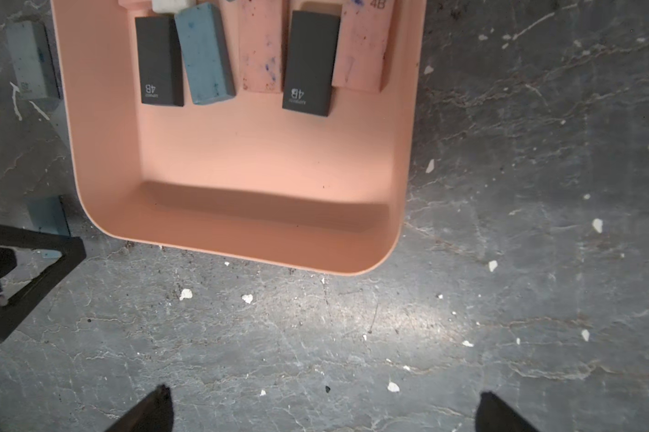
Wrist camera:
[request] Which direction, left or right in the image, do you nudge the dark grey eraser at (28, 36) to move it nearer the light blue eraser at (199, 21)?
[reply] Right
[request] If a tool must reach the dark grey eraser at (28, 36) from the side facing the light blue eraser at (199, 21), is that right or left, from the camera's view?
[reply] Right
